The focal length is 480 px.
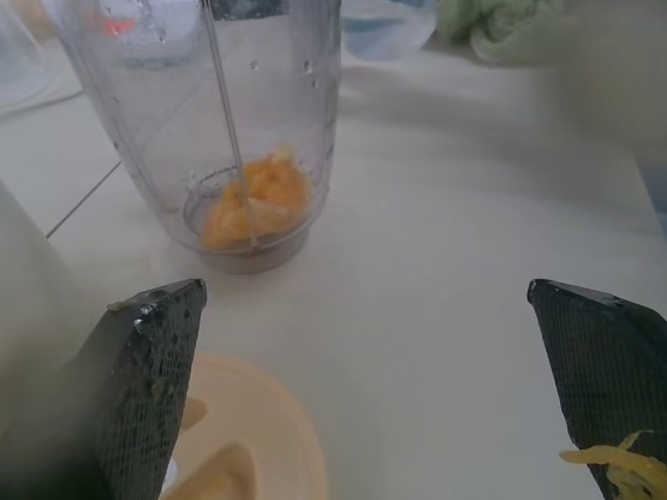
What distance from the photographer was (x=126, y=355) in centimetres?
6.4

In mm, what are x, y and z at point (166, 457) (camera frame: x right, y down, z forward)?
(-27, 34, 75)

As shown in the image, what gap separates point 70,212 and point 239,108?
7.76 inches

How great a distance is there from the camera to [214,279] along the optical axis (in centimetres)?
27.2

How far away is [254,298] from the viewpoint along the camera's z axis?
0.261 metres

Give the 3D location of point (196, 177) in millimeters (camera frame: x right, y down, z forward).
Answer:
(-61, -33, 212)

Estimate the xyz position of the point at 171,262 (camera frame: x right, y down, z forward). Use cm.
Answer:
(-9.8, 0.8, 28.3)

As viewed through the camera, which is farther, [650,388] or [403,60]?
[403,60]

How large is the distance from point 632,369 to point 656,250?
0.257m

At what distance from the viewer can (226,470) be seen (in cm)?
17.3

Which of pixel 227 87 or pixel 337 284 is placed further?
pixel 337 284

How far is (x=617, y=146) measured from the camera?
36.6cm

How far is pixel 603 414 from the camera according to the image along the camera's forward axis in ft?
0.246

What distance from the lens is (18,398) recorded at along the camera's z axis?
0.195 metres

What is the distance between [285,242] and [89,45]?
0.132 metres

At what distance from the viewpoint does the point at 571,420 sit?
0.278 ft

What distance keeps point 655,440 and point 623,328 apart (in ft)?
0.053

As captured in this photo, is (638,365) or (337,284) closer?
(638,365)

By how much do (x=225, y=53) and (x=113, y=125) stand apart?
0.207 feet

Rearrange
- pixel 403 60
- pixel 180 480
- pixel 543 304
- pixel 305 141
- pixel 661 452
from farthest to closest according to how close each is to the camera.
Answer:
pixel 403 60
pixel 305 141
pixel 180 480
pixel 543 304
pixel 661 452

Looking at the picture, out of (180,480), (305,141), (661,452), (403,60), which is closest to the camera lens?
(661,452)

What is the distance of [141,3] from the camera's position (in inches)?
6.12

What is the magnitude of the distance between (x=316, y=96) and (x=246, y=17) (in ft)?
0.193
